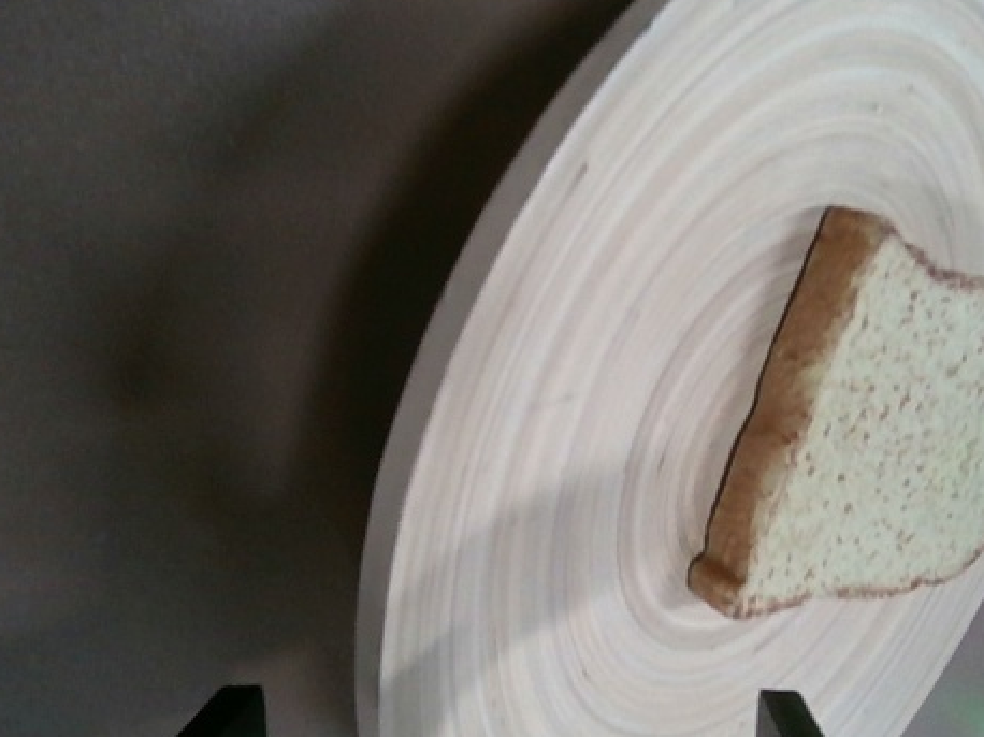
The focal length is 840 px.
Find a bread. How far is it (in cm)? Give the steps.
Position in the image: (888, 437)
Edge pixels: (824, 596), (954, 273)
Apparent size = √((954 - 824)² + (596 - 273)²) = 348 px
Physical size ≈ 10.5 cm
Depth = focal length × physical size / apparent size = 840 × 10.5 / 348 = 25.3 cm
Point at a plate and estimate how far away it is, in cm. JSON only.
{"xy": [581, 544], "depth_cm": 20.1}
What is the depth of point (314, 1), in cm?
13.4
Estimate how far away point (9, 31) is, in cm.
11.0
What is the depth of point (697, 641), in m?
0.256
